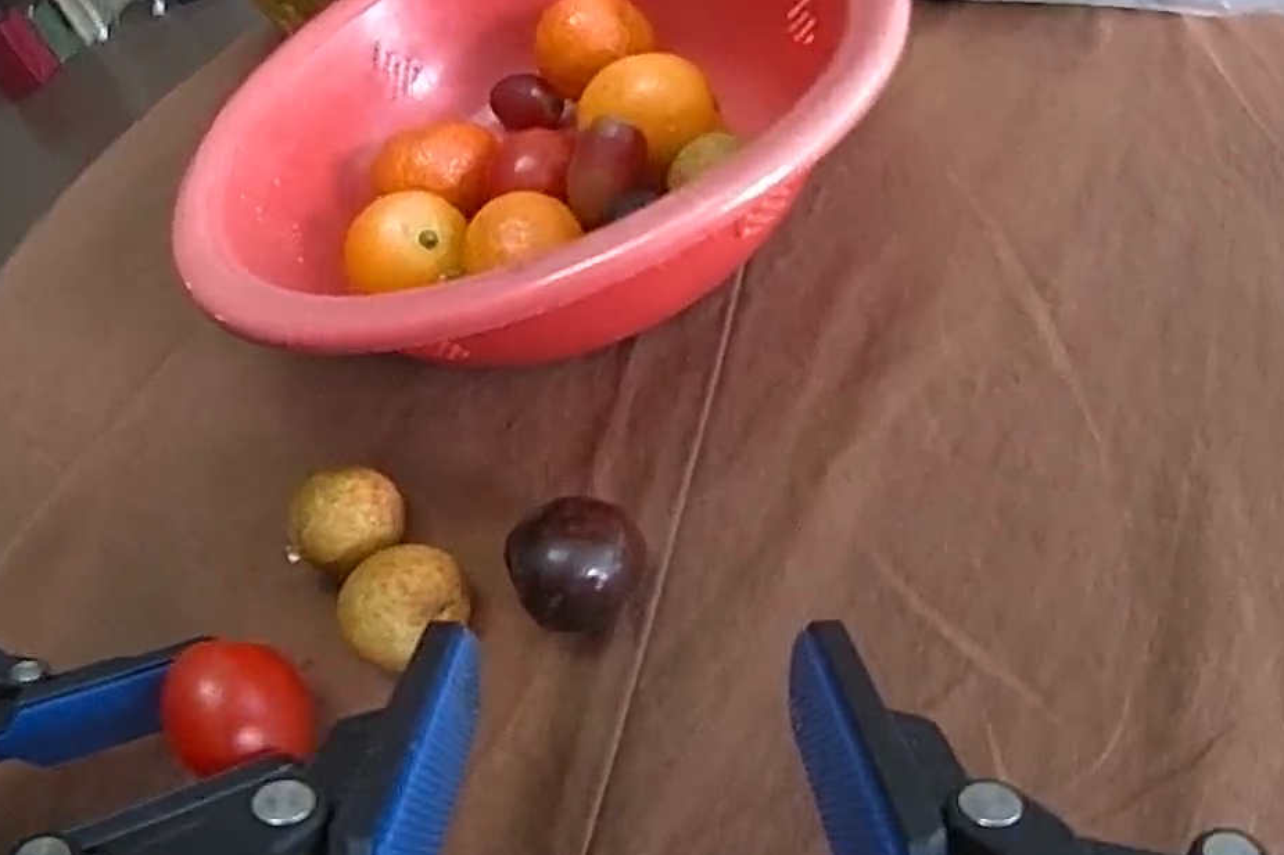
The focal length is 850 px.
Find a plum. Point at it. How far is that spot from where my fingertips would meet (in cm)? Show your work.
Where the fingertips would meet: at (637, 662), depth ≈ 12.9 cm
Plum: at (576, 560), depth ≈ 15.0 cm
Ahead = object depth - fingertip depth = 15.0 - 12.9 = 2.1 cm
Right of the fingertips ≈ -1.1 cm
Down from the fingertips ≈ -1.3 cm
Distance = √(ahead² + right² + down²) = √(2.1² + (-1.1)² + (-1.3)²) = 2.7 cm
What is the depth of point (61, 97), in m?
2.082
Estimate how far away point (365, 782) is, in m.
0.080
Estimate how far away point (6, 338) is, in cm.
31.7
